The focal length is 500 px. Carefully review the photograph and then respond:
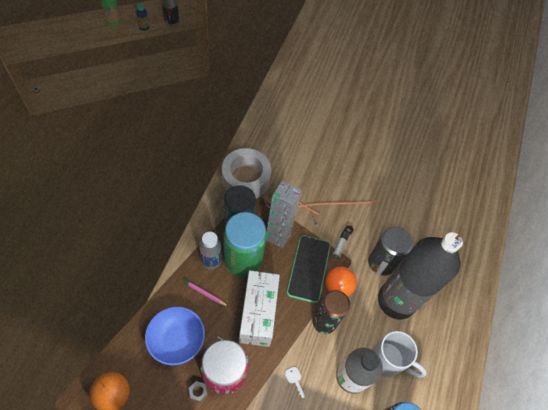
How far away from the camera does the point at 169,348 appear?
1000 millimetres

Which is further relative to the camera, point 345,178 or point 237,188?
point 345,178

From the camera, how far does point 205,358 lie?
0.906 metres

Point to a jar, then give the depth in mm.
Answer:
[224, 367], 902 mm

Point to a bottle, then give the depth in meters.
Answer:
(210,251), 1.016 meters

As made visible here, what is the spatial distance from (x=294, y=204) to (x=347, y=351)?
329 millimetres

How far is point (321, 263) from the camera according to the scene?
1.110 meters

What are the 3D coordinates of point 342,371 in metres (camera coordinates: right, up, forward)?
(0.130, -0.317, 0.949)

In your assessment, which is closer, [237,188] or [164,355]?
[164,355]

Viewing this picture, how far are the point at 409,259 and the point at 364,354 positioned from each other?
18.9cm

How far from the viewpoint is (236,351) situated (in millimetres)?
918

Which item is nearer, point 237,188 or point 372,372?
point 372,372

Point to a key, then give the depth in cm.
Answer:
(294, 379), 99.1 cm

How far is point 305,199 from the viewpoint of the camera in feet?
3.926

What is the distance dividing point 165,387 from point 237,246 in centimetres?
30.7

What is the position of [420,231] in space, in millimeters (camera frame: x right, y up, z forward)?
(346, -64, 1180)

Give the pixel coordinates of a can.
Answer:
[389,251]

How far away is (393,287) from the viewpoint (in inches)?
39.04

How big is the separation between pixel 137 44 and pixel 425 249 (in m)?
2.106

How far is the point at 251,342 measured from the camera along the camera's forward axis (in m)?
1.005

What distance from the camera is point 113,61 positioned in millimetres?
2471
